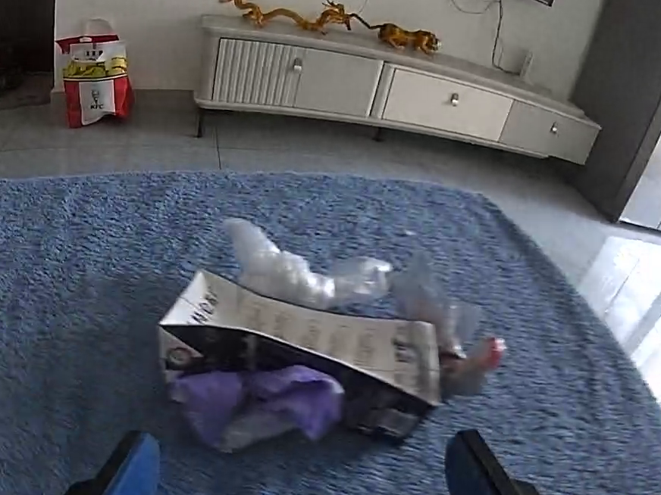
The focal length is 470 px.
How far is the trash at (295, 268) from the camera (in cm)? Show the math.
Real size ≈ 9.4 cm
Edge pixels: (234, 251), (384, 295)
Size in pixels = √((384 - 234)² + (295 - 251)²) = 156 px
Distance = focal length · real size / size in pixels = 470 · 9.4 / 156 = 28.3 cm
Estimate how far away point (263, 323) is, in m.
0.21
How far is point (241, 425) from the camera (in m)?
0.19
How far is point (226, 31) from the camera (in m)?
1.29
